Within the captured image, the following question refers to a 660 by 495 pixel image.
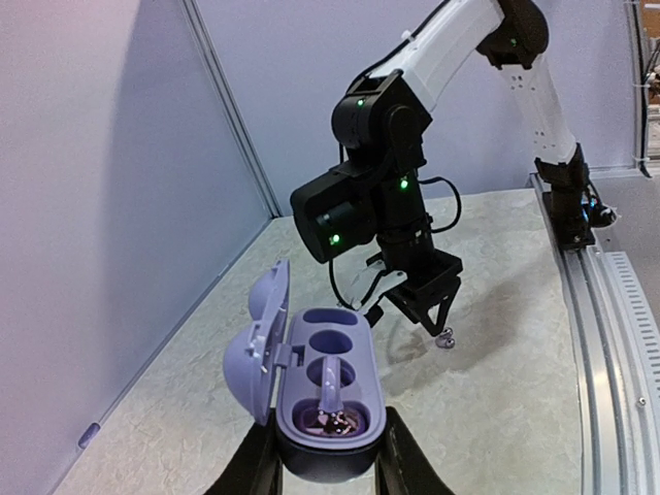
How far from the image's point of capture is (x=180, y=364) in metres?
0.578

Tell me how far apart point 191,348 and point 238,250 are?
1.200ft

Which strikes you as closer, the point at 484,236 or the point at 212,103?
the point at 484,236

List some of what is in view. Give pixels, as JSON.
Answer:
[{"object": "earbud", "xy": [444, 337]}]

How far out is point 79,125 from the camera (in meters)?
0.532

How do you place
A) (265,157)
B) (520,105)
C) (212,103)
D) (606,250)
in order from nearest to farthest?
(520,105) < (606,250) < (212,103) < (265,157)

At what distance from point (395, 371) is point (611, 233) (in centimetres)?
44.9

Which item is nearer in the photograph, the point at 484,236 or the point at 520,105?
the point at 520,105

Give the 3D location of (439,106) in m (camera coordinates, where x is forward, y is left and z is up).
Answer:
(0.736, -0.257, 0.311)

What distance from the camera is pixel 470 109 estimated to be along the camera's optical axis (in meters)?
0.713

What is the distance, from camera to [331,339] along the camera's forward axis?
0.108 metres

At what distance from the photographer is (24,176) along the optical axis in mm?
435

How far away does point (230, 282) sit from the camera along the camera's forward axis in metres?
0.775

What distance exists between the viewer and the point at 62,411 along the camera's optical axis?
0.450 m

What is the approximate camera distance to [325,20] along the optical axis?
2.325ft

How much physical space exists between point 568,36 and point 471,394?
0.724 metres

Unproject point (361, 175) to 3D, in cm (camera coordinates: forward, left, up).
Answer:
(30.3, -3.0, 5.9)

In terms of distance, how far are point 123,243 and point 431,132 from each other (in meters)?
0.722
